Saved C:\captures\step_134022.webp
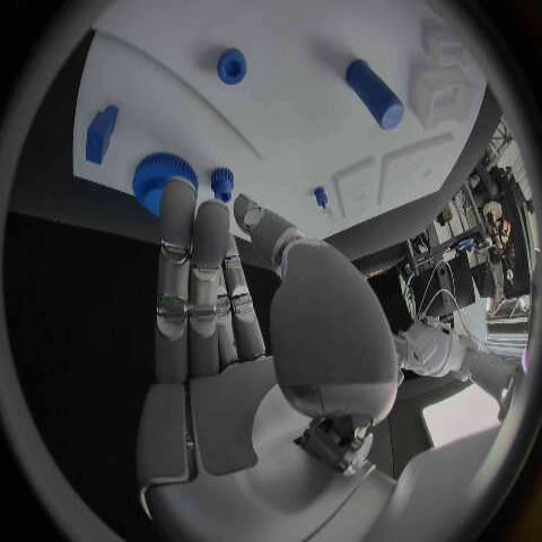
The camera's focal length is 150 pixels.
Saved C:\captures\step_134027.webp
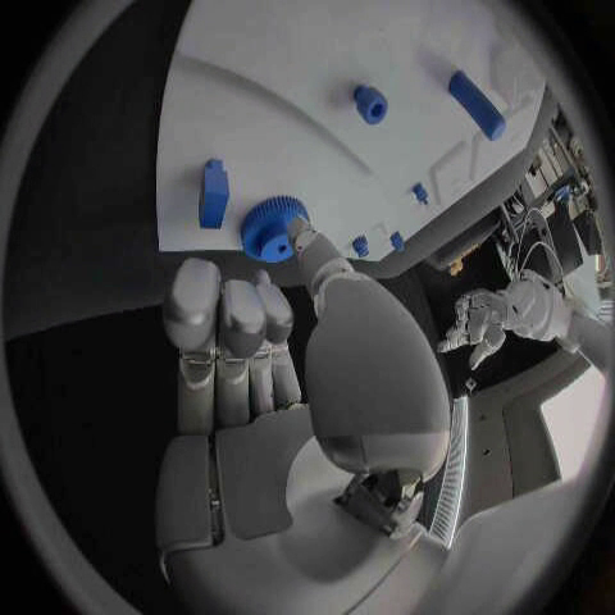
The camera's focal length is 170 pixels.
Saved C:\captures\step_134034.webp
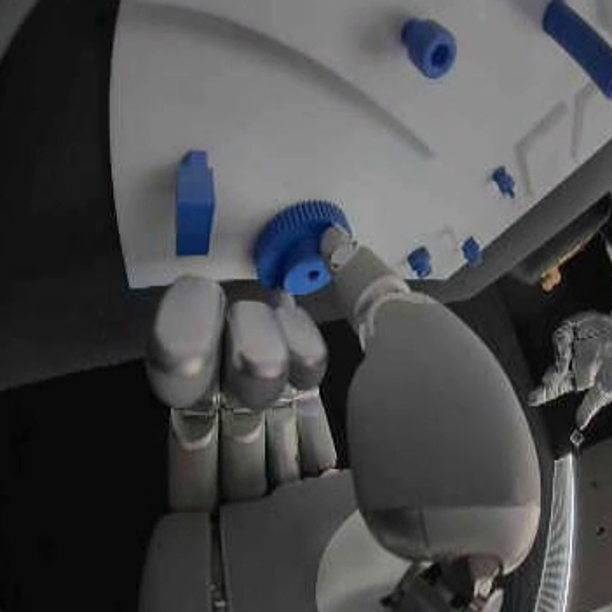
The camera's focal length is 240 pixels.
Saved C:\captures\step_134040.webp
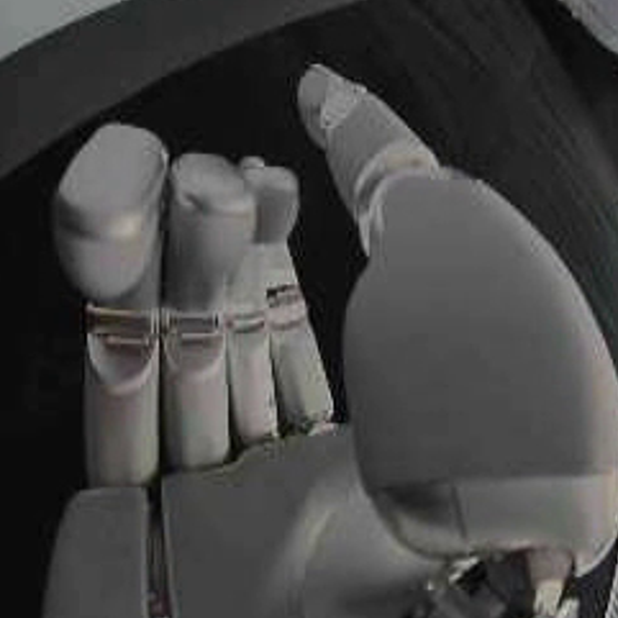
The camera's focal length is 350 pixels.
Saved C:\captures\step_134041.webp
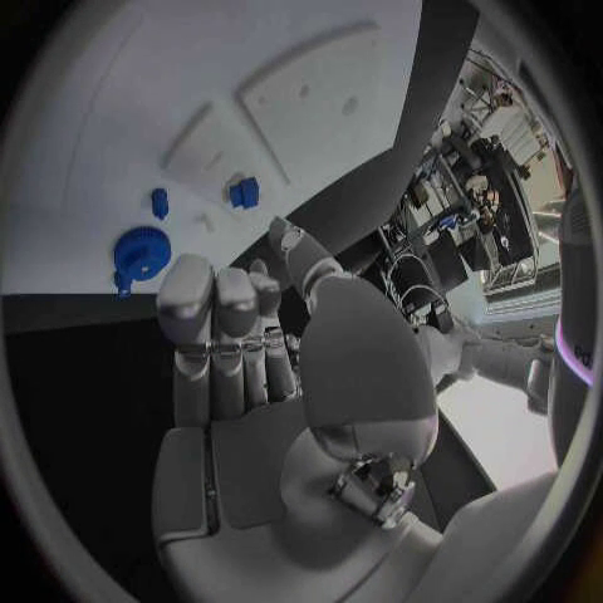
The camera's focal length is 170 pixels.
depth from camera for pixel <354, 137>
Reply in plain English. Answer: It's about 14.3 cm away.
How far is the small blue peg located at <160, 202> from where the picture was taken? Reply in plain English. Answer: Estimated at 9.4 cm.
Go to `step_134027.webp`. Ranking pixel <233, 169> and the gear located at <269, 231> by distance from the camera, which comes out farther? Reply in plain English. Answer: Probably the gear located at <269, 231>.
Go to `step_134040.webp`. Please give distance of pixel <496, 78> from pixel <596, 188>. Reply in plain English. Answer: roughly 96.8 cm
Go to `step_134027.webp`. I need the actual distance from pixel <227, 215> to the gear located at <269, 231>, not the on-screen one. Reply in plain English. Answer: ~3.3 cm
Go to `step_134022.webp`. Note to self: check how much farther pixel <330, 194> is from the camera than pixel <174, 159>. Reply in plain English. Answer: Around 8.5 cm, I think.
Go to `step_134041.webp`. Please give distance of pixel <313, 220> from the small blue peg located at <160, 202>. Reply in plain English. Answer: About 24.4 cm, straight-line.
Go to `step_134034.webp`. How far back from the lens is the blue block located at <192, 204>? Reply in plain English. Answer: About 6.7 cm from the camera.
